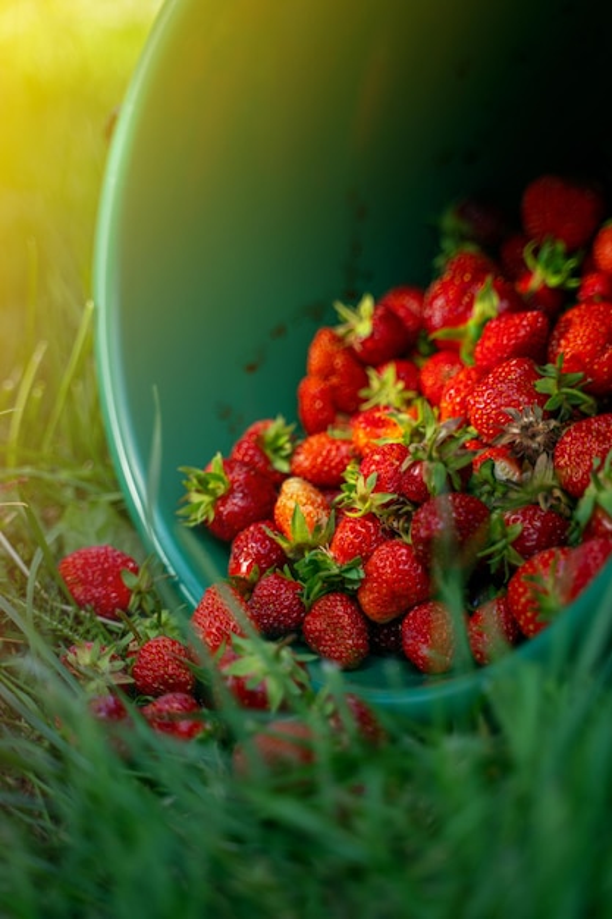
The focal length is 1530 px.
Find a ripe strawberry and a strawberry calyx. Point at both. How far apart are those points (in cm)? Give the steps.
Ripe strawberry: pixel (226, 496), depth ≈ 57.2 cm
Strawberry calyx: pixel (269, 668), depth ≈ 46.6 cm
Offset across the image ≈ 5.3 cm
Depth offset = 57.2 - 46.6 = 10.6 cm
Straight-line distance = sqrt(offset across the image^2 + depth offset^2) = sqrt(5.3^2 + 10.6^2) = 11.9 cm
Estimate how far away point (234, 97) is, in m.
0.598
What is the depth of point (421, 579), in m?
0.510
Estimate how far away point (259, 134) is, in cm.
61.2
